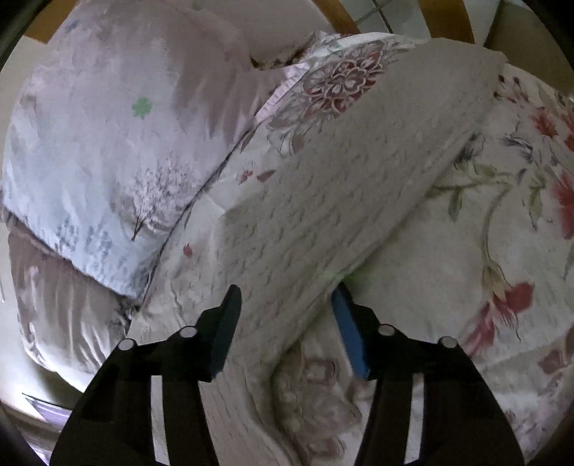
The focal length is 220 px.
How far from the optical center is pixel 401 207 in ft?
0.374

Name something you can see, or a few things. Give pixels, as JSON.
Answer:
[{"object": "floral bedspread", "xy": [502, 222]}]

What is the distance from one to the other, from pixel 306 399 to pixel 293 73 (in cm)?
35.7

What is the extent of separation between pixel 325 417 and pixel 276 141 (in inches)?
9.62

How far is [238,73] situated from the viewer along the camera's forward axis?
9.18 inches

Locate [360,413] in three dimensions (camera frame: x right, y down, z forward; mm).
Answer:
(41, 99, 86)

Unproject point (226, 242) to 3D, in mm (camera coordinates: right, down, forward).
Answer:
(-55, 9, 200)

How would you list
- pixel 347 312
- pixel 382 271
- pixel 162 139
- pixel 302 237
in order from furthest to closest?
1. pixel 162 139
2. pixel 302 237
3. pixel 382 271
4. pixel 347 312

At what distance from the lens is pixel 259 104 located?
25.3cm

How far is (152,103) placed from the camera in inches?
6.93

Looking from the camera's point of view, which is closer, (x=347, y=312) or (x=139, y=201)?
(x=347, y=312)

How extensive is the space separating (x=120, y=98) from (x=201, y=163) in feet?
0.444

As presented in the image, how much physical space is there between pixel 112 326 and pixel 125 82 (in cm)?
39.4

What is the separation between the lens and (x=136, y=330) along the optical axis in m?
0.281

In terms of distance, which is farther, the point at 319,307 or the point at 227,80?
the point at 227,80

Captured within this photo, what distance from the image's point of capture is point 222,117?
22.8 centimetres

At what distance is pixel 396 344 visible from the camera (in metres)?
0.067

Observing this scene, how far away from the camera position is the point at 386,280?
0.109m
